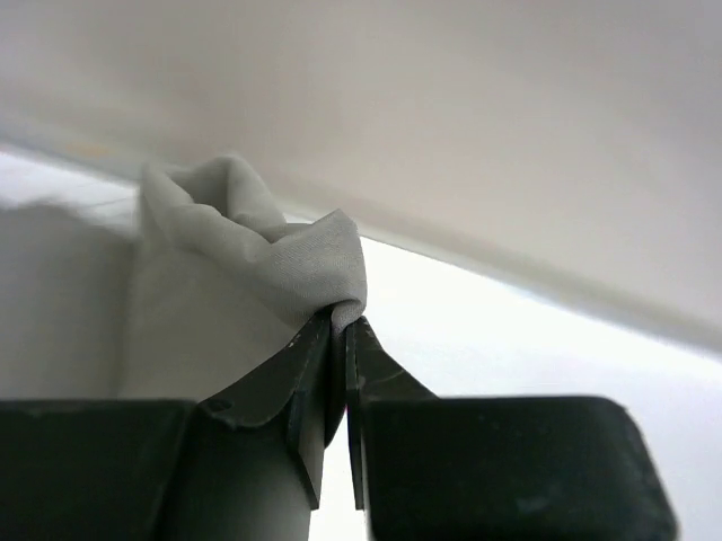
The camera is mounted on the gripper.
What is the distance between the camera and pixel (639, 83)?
303 millimeters
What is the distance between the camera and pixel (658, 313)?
574 millimeters
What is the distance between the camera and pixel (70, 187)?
344 millimeters
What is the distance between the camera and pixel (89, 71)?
315 millimeters
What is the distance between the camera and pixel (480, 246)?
475 millimeters
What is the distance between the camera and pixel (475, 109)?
328 millimeters
